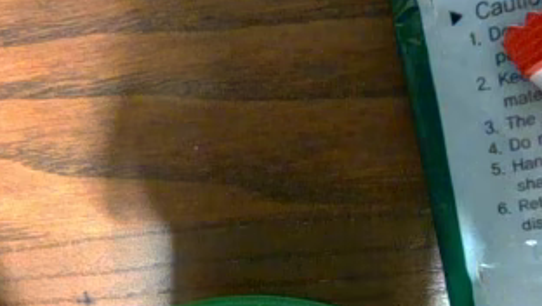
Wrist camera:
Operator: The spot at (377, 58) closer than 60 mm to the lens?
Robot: no
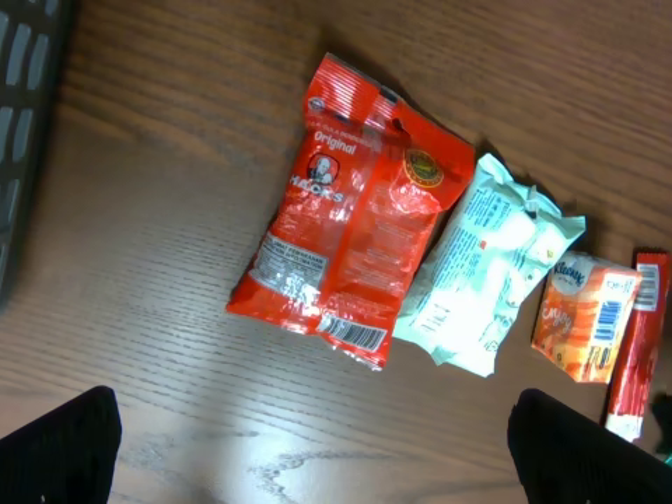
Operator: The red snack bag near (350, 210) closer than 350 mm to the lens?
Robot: yes
